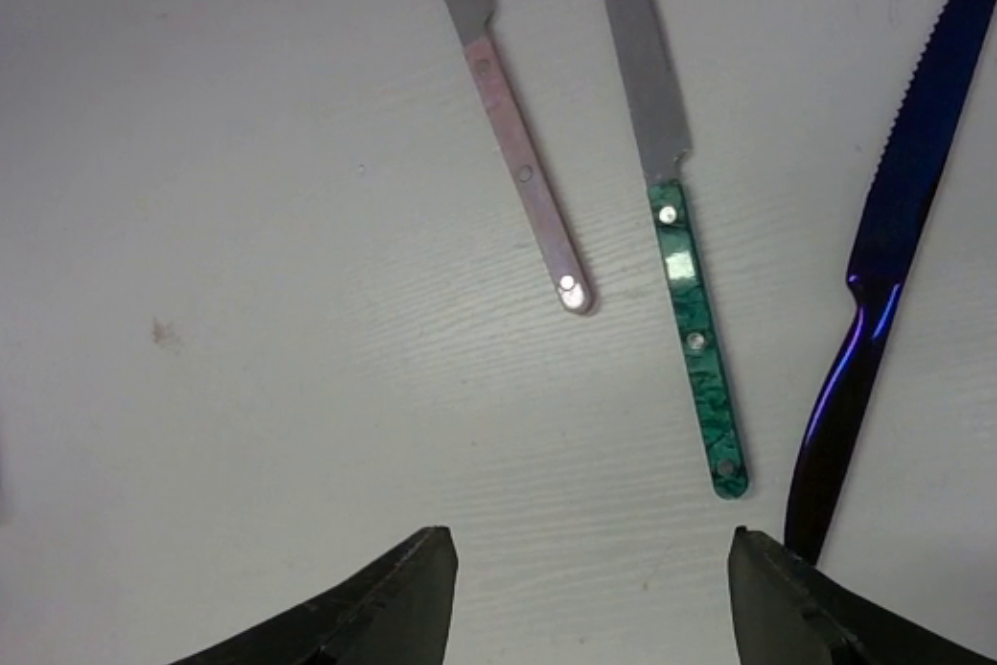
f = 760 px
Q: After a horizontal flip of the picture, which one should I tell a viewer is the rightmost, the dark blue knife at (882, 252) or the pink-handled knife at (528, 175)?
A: the pink-handled knife
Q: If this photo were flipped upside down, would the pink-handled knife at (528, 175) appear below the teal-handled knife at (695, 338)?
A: yes
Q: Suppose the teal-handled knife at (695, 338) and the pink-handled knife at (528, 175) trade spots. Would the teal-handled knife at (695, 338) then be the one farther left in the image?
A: yes
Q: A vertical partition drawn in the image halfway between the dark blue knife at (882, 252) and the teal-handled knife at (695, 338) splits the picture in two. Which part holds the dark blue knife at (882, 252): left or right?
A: right
